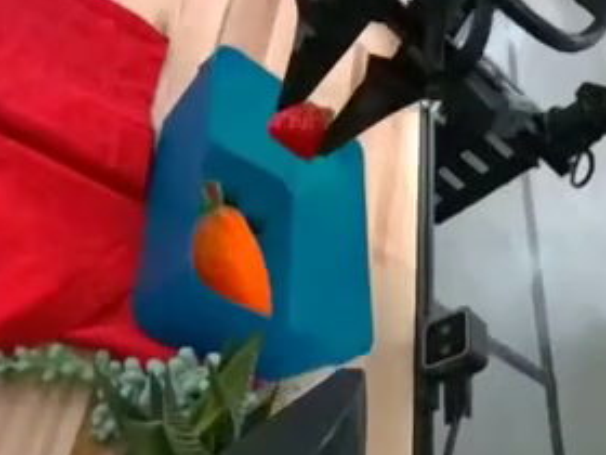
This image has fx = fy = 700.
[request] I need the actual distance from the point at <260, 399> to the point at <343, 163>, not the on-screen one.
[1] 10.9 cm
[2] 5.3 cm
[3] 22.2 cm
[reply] [3]
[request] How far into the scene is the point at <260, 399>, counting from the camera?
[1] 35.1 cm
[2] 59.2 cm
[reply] [1]
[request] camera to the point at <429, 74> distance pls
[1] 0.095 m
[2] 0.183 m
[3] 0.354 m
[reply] [3]
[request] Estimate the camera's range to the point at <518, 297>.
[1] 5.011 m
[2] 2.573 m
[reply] [2]
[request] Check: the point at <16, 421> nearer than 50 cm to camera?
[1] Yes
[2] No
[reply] [1]
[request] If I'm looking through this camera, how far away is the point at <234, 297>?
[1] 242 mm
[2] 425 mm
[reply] [2]
